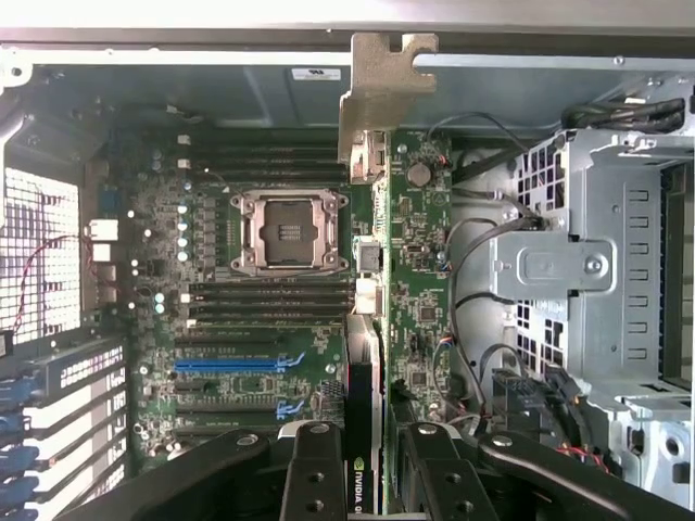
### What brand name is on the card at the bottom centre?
NVIDIA

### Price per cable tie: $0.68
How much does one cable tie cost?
$0.68

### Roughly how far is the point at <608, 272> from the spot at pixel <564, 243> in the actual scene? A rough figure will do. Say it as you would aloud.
Four centimetres

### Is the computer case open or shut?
Open

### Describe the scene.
The inside of an opened computer case is seen from a gripper-mounted camera, with green circuit boards, memory slots and a square processor socket. Black gripper fingers at the bottom hold a card with a metal bracket. Grey metal framework and dark cables fill the right side.

